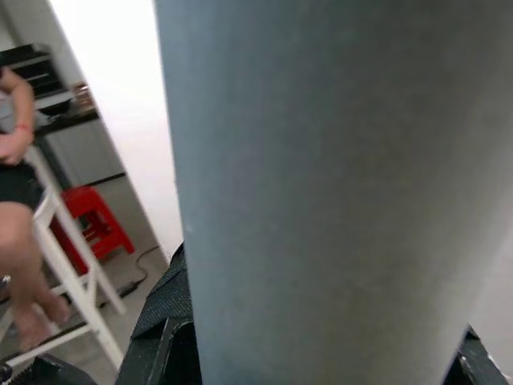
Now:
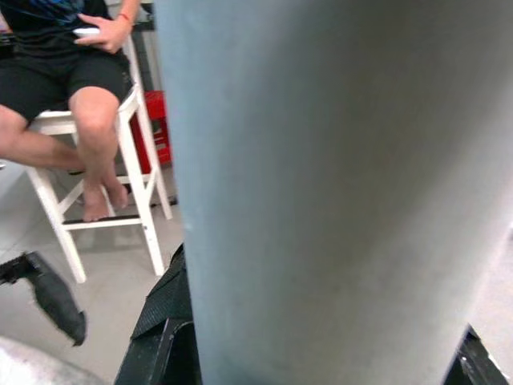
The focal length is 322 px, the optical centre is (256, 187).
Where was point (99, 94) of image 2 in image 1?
[5, 208]
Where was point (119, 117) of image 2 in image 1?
[36, 226]
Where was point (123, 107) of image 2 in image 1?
[38, 214]
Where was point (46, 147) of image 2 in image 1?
out of view
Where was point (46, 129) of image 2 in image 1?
out of view
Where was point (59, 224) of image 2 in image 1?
out of view
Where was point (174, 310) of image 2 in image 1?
on the gripper
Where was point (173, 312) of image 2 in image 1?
on the gripper
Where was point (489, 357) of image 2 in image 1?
on the gripper
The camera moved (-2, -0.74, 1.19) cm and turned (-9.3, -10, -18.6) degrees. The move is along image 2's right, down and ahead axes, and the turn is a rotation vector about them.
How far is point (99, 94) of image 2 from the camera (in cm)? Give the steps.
Match in image 1: (5, 208)
Lens distortion: small
Corrected for the turn = (5, 208) rotated by (9.3, 10, 18.6) degrees = (94, 91)
Disparity in x = 94 − 99 = -5 px, too small to triangulate
Estimated depth ≈ 89.2 cm
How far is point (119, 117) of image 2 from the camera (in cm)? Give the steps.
Match in image 1: (36, 226)
Lens distortion: small
Corrected for the turn = (36, 226) rotated by (9.3, 10, 18.6) degrees = (115, 116)
Disparity in x = 115 − 119 = -4 px, too small to triangulate
Estimated depth ≈ 95.1 cm
